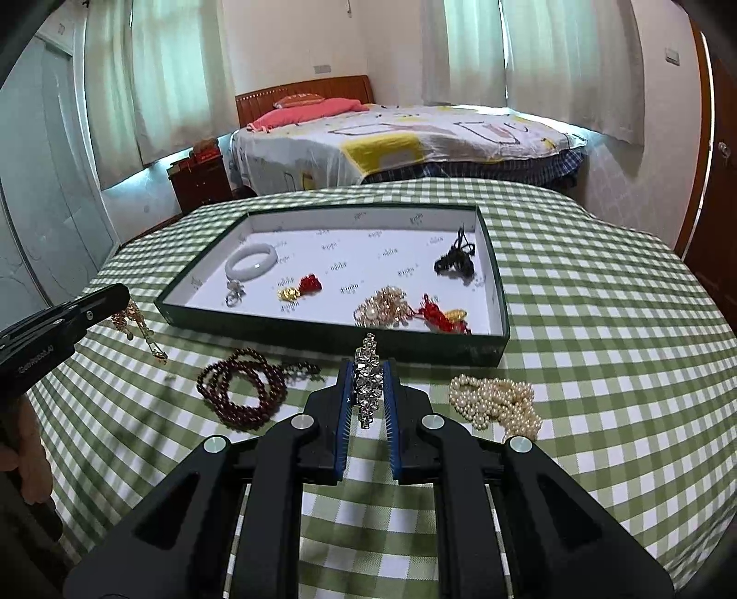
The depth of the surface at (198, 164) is 1.682 metres.
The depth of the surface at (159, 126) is 1.501 metres.
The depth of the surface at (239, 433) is 0.165 metres.
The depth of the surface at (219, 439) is 0.065 metres.
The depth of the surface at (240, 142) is 1.645 metres.
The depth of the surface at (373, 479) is 0.138 metres.
